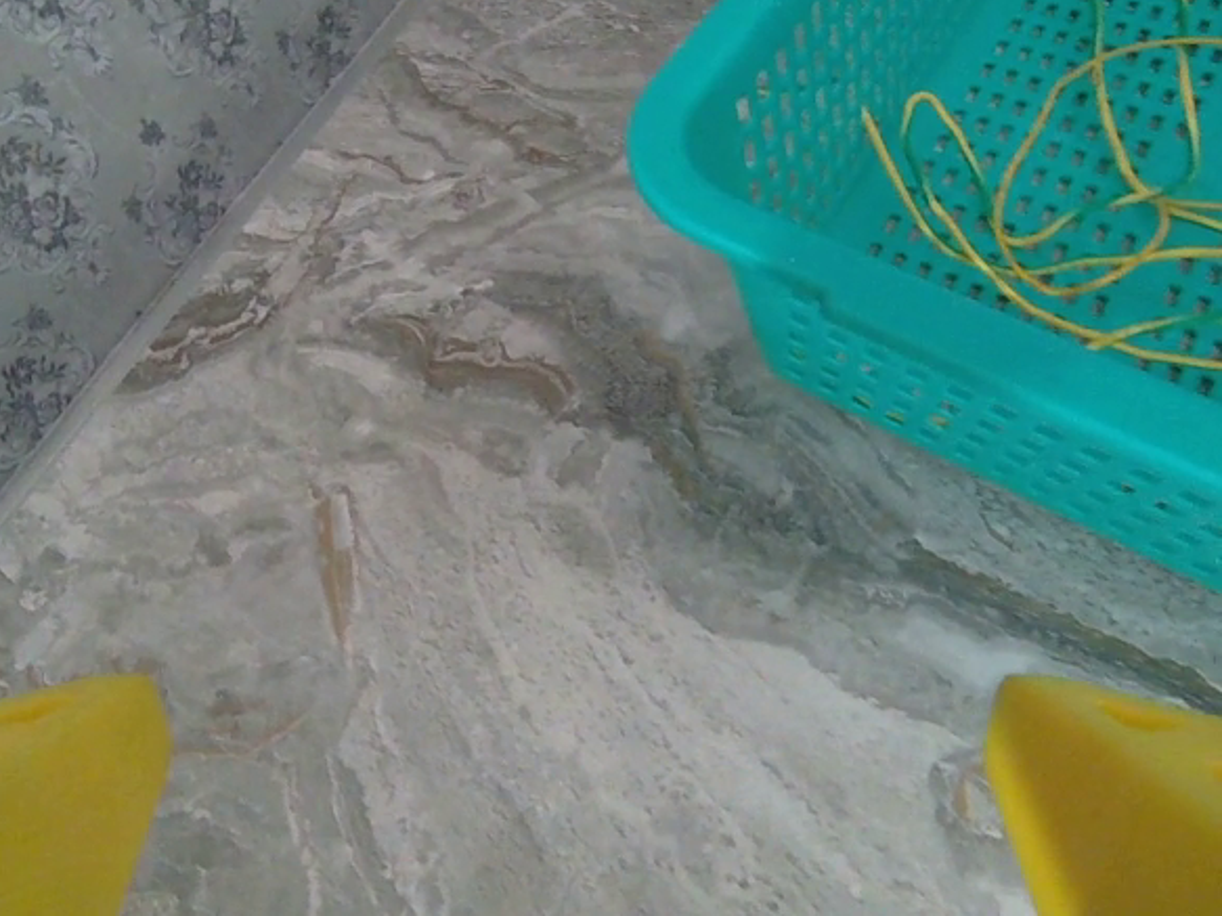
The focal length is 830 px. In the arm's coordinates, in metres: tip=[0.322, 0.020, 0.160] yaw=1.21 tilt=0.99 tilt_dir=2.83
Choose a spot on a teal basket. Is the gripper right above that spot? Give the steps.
Teal basket: at (860, 9)
Spot straight below the gripper: (618, 825)
Offset right in the picture ≈ 0.082 m
Offset up in the picture ≈ 0.213 m
Picture right, in the arm's axes = (cos(yaw), sin(yaw)) = (cos(1.21), sin(1.21)) = (0.353, 0.936)
Picture up, in the arm's axes = (-sin(yaw), cos(yaw)) = (-0.936, 0.353)
Move = offset right * picture right + offset up * picture up = 0.082 * (0.353, 0.936) + 0.213 * (-0.936, 0.353) = (-0.170, 0.152) m
New position = tip + move = (0.322, 0.020) + (-0.170, 0.152) = (0.152, 0.172) m
Length of the move = sqrt((-0.170)^2 + 0.152^2) = 0.228 m
Lined up (within 0.02 m)? 0.228 >= 0.02, so no
